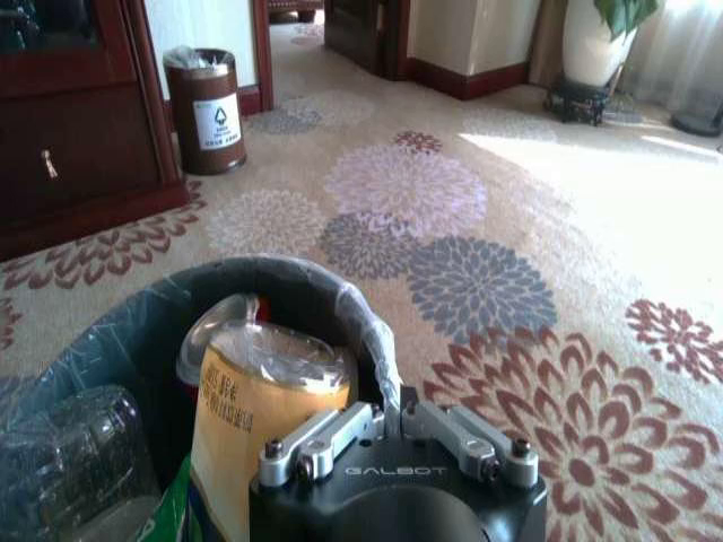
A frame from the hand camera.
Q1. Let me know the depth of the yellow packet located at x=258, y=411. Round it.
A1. approx. 15 centimeters

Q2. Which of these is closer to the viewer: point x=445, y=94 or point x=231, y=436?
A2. point x=231, y=436

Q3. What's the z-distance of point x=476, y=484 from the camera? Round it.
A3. approx. 12 centimeters

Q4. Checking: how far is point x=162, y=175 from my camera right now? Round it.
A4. approx. 105 centimeters

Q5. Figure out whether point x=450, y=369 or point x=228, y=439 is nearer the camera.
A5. point x=228, y=439

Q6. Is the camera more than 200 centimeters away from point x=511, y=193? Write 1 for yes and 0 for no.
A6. 0

